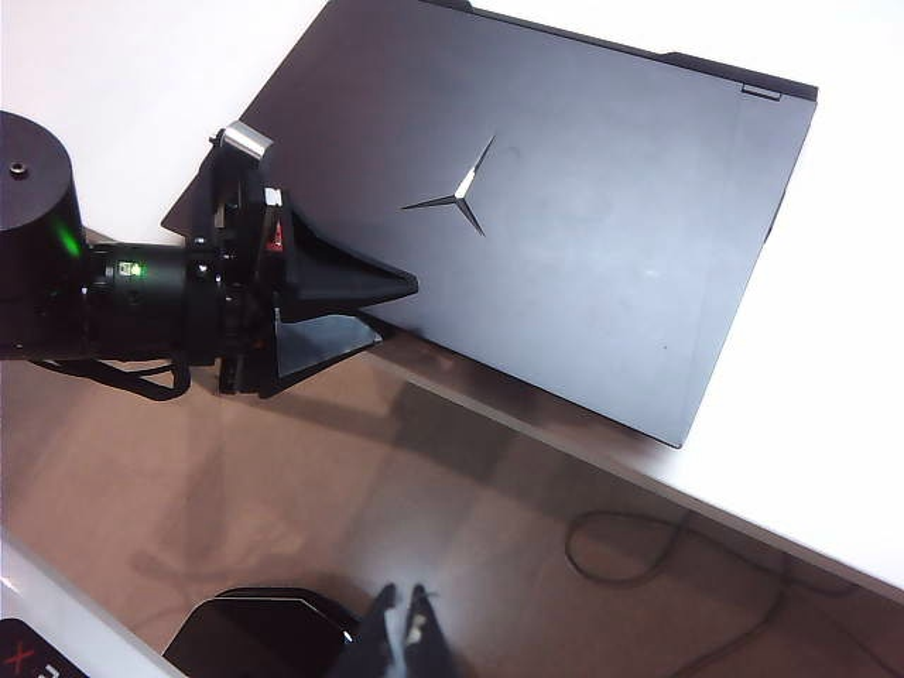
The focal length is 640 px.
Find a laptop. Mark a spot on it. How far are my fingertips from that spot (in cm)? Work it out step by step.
Where the fingertips would meet: pixel (400, 587), depth ≈ 9.6 cm
Laptop: pixel (575, 191), depth ≈ 40.5 cm
Ahead = object depth - fingertip depth = 40.5 - 9.6 = 30.9 cm
Right of the fingertips ≈ 8.2 cm
Down from the fingertips ≈ -12.9 cm
Distance = sqrt(ahead^2 + right^2 + down^2) = sqrt(30.9^2 + 8.2^2 + (-12.9)^2) = 34.5 cm
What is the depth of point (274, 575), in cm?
110.0
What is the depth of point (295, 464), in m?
1.175
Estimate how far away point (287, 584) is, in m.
1.091
